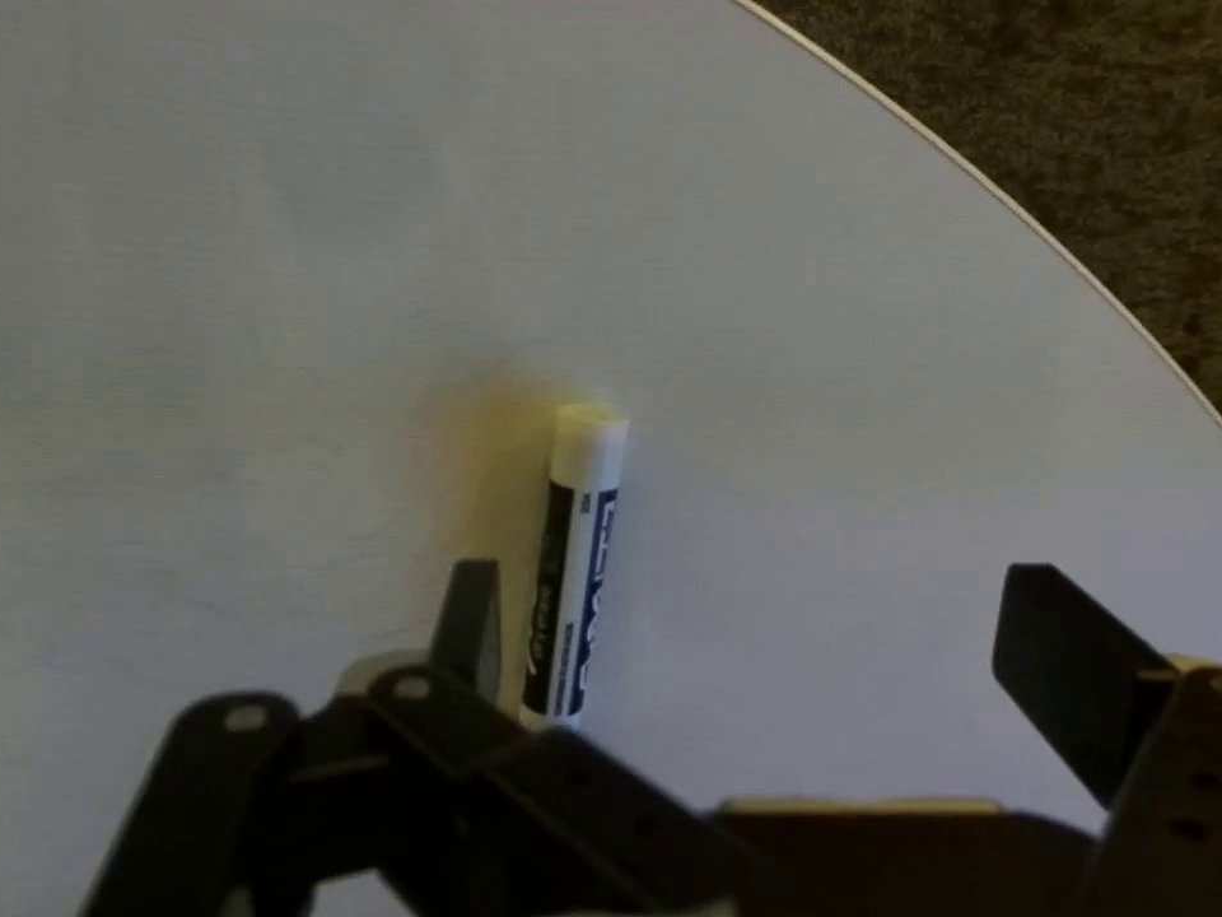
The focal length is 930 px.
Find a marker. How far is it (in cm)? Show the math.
Location: (591, 428)
Edge pixels: (538, 561), (605, 570)
Size in the image = √((605 - 538)² + (570 - 561)²) = 68 px
Actual size ≈ 1.9 cm
Depth = focal length × actual size / size in the image = 930 × 1.9 / 68 = 26.0 cm
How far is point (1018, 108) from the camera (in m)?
0.985
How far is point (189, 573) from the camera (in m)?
0.248
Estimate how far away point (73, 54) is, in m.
0.210
